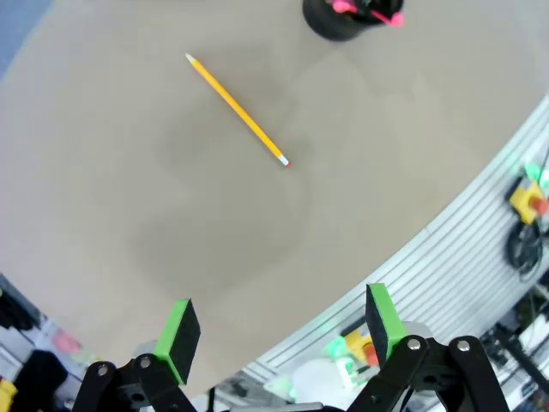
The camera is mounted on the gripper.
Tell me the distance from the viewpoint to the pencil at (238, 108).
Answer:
The pencil at (238, 108) has a depth from the camera of 34.8 centimeters.
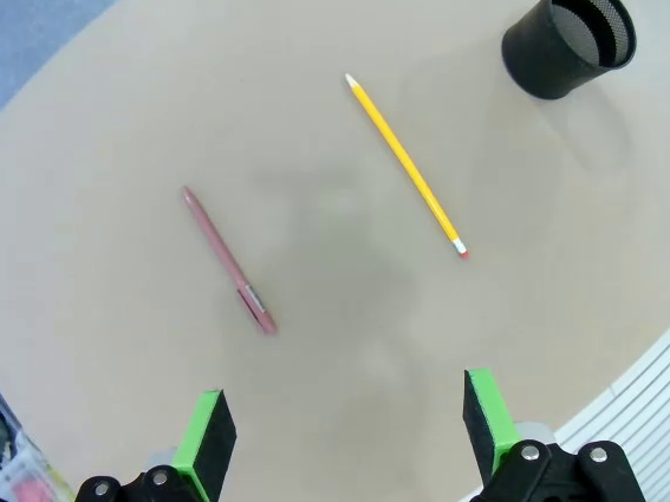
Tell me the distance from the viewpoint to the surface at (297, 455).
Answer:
The surface at (297, 455) has a depth from the camera of 36.6 centimeters.
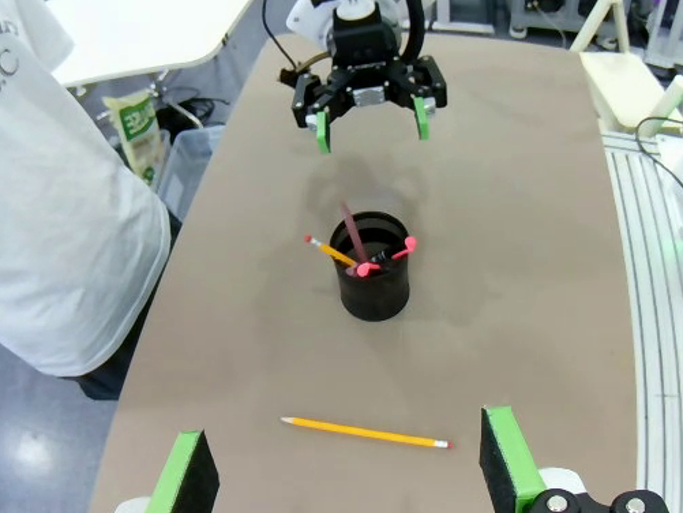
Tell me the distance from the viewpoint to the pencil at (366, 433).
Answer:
The pencil at (366, 433) has a depth from the camera of 49.1 centimeters.
